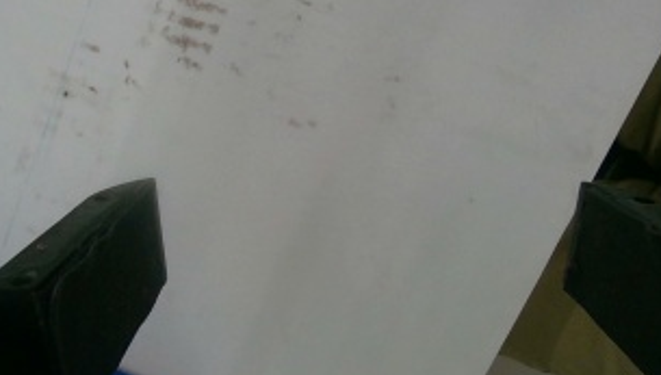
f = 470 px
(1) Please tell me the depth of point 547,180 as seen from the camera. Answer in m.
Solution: about 0.260m
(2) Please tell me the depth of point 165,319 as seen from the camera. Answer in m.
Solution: about 0.287m
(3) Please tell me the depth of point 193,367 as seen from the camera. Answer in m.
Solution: about 0.291m
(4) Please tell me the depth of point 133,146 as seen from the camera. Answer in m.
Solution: about 0.272m
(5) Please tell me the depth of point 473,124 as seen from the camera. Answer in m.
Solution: about 0.258m
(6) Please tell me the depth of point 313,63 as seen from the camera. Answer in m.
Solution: about 0.258m
